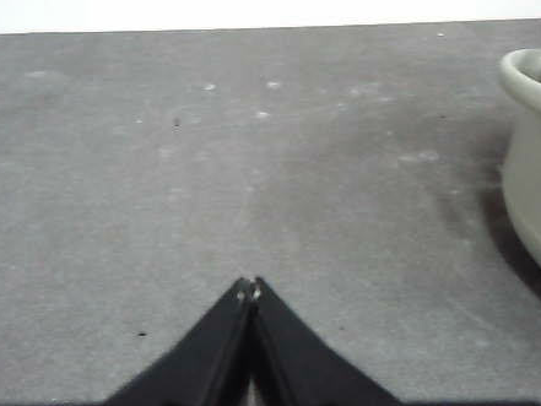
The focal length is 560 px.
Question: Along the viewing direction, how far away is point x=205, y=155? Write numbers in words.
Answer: Forty-four centimetres.

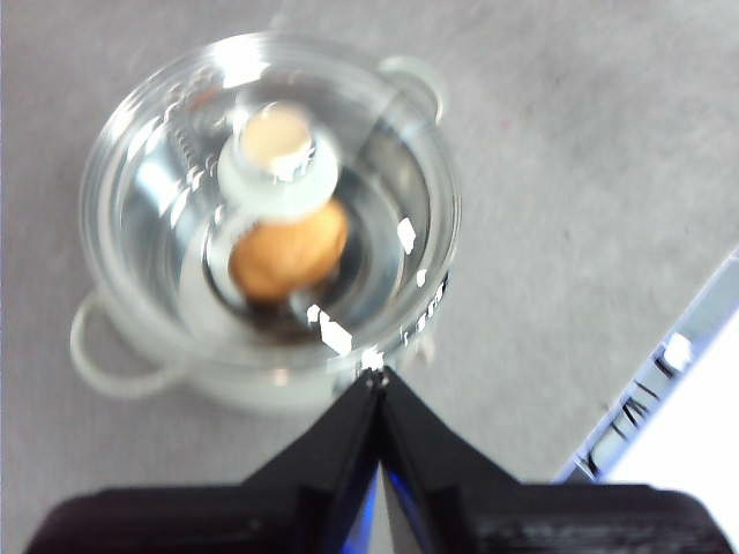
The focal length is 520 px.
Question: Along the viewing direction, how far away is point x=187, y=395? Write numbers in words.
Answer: Forty-three centimetres.

